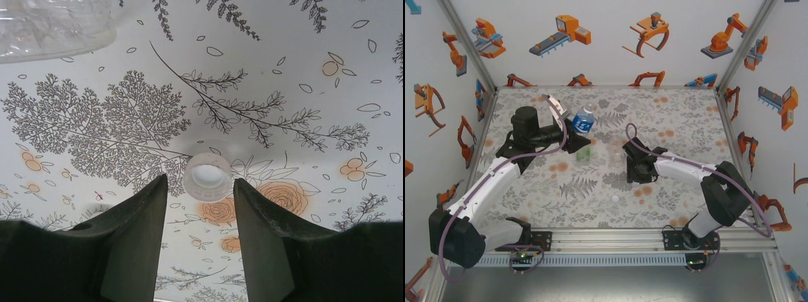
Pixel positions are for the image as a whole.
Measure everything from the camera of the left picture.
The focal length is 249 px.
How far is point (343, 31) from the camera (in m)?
0.114
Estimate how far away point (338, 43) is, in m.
0.117
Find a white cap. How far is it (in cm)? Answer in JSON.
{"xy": [207, 177], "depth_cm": 15.0}
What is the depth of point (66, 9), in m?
0.123
